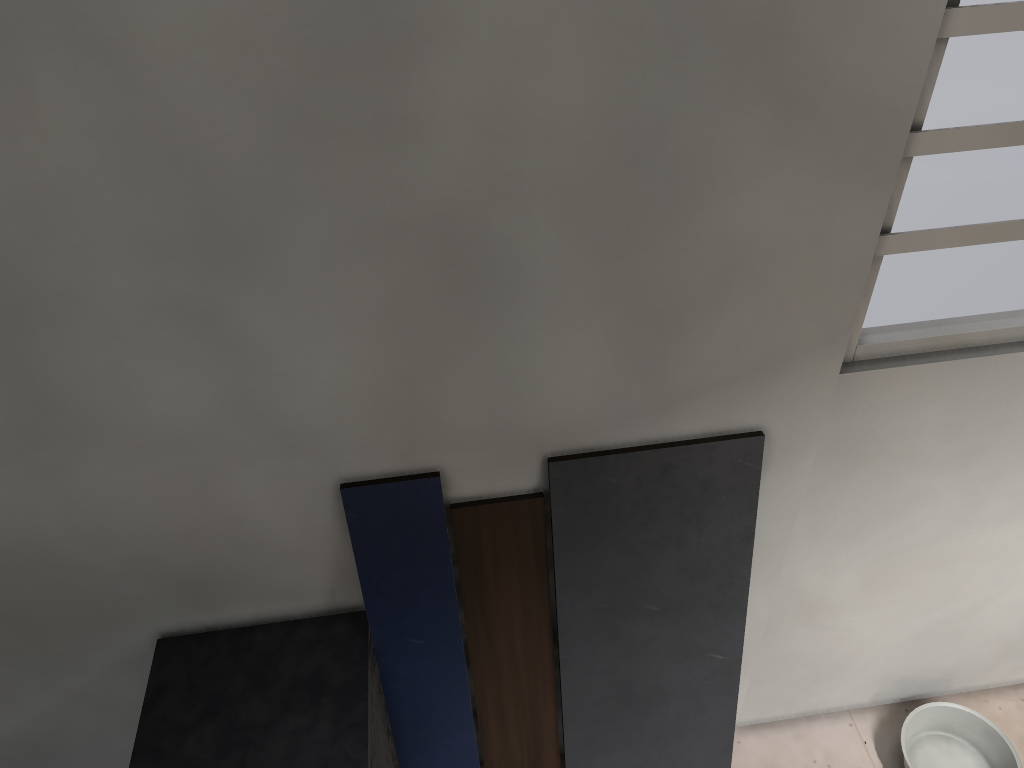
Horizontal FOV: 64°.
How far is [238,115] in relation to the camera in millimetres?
1080

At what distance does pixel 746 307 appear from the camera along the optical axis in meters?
1.41

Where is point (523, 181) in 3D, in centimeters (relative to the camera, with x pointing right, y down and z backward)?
(1.7, -29.7, -119.6)

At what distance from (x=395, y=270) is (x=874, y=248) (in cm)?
79.2

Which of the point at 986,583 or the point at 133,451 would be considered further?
the point at 986,583

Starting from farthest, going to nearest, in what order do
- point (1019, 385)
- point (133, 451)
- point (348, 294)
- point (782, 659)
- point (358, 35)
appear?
point (782, 659) > point (1019, 385) > point (133, 451) > point (348, 294) > point (358, 35)

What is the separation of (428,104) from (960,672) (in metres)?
2.31

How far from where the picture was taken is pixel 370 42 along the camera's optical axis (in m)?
1.04

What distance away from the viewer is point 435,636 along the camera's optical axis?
5.762ft

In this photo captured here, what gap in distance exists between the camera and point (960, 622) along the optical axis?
222.6 centimetres

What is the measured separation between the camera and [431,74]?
107.8cm

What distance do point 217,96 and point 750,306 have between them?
2.948 feet

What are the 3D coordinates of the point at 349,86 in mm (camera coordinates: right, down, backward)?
(-214, -392, -1074)

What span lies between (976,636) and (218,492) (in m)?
2.07

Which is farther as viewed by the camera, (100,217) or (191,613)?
(191,613)

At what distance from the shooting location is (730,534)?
1716 millimetres

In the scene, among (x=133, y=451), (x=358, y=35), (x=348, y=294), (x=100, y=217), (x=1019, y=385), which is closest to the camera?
(x=358, y=35)

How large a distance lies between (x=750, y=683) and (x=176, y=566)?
1.57 metres

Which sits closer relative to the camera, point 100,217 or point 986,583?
point 100,217

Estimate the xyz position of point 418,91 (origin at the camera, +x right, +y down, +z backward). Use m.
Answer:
(-0.125, -0.391, -1.090)

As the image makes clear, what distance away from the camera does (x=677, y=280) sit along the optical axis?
4.429 ft

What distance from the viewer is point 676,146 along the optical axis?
3.911 ft

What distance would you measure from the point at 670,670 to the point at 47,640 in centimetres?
137.9
